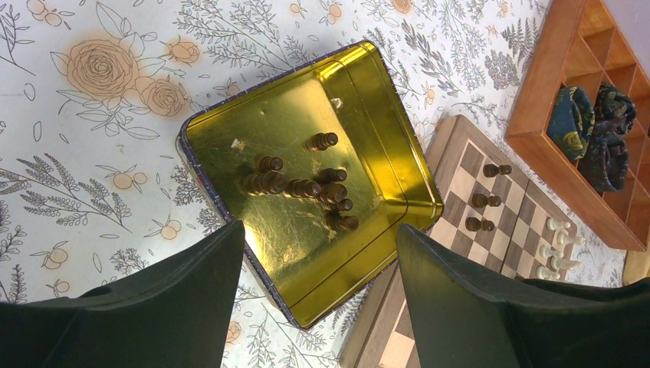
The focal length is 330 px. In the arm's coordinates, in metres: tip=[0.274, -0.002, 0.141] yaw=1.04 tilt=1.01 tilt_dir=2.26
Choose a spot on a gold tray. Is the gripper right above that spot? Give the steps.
Gold tray: pixel (314, 264)
Spot straight below the gripper: (245, 217)
Offset right in the picture ≈ 0.061 m
Offset up in the picture ≈ -0.042 m
Picture right, in the arm's axes = (cos(yaw), sin(yaw)) = (cos(1.04), sin(1.04)) = (0.506, 0.862)
Picture up, in the arm's axes = (-sin(yaw), cos(yaw)) = (-0.862, 0.506)
Move = offset right * picture right + offset up * picture up = 0.061 * (0.506, 0.862) + (-0.042) * (-0.862, 0.506) = (0.067, 0.031) m
Goal = tip + move = (0.274, -0.002) + (0.067, 0.031) = (0.341, 0.029) m
Distance to move = sqrt(0.067^2 + 0.031^2) = 0.074 m
Lined up (within 0.02 m)? 0.074 >= 0.02, so no
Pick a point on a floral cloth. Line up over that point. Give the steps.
Floral cloth: pixel (116, 65)
Spot straight below the gripper: (245, 217)
Offset right in the picture ≈ -0.093 m
Offset up in the picture ≈ 0.107 m
Picture right, in the arm's axes = (cos(yaw), sin(yaw)) = (cos(1.04), sin(1.04)) = (0.506, 0.862)
Picture up, in the arm's axes = (-sin(yaw), cos(yaw)) = (-0.862, 0.506)
Move = offset right * picture right + offset up * picture up = -0.093 * (0.506, 0.862) + 0.107 * (-0.862, 0.506) = (-0.139, -0.026) m
Goal = tip + move = (0.274, -0.002) + (-0.139, -0.026) = (0.135, -0.028) m
Distance to move = sqrt((-0.139)^2 + (-0.026)^2) = 0.141 m
Lined up to begin with (within 0.02 m)? 0.141 >= 0.02, so no
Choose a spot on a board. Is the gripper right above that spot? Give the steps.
Board: pixel (504, 248)
Spot straight below the gripper: (245, 217)
Offset right in the picture ≈ 0.302 m
Offset up in the picture ≈ -0.043 m
Picture right, in the arm's axes = (cos(yaw), sin(yaw)) = (cos(1.04), sin(1.04)) = (0.506, 0.862)
Picture up, in the arm's axes = (-sin(yaw), cos(yaw)) = (-0.862, 0.506)
Move = offset right * picture right + offset up * picture up = 0.302 * (0.506, 0.862) + (-0.043) * (-0.862, 0.506) = (0.190, 0.239) m
Goal = tip + move = (0.274, -0.002) + (0.190, 0.239) = (0.464, 0.237) m
Distance to move = sqrt(0.190^2 + 0.239^2) = 0.305 m
Lined up (within 0.02 m)? 0.305 >= 0.02, so no
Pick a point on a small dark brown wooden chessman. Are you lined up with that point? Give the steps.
Small dark brown wooden chessman: pixel (493, 170)
Spot straight below the gripper: (245, 217)
Offset right in the picture ≈ 0.267 m
Offset up in the picture ≈ 0.048 m
Picture right, in the arm's axes = (cos(yaw), sin(yaw)) = (cos(1.04), sin(1.04)) = (0.506, 0.862)
Picture up, in the arm's axes = (-sin(yaw), cos(yaw)) = (-0.862, 0.506)
Move = offset right * picture right + offset up * picture up = 0.267 * (0.506, 0.862) + 0.048 * (-0.862, 0.506) = (0.094, 0.254) m
Goal = tip + move = (0.274, -0.002) + (0.094, 0.254) = (0.368, 0.252) m
Distance to move = sqrt(0.094^2 + 0.254^2) = 0.271 m
Lined up (within 0.02 m)? 0.271 >= 0.02, so no
